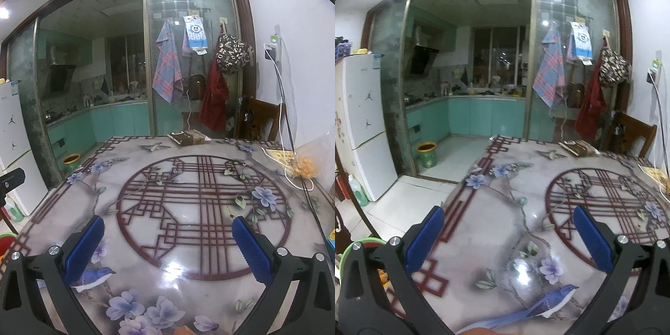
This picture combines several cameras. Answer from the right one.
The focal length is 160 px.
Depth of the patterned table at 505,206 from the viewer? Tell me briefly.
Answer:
Maybe 36.5 centimetres.
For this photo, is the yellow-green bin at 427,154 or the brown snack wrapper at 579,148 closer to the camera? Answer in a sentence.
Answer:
The brown snack wrapper is the nearer one.
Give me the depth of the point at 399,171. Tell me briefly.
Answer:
168.9 centimetres.
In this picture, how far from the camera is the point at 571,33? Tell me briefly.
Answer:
73.1 centimetres from the camera.
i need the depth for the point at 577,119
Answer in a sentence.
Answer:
The depth is 101.6 centimetres.
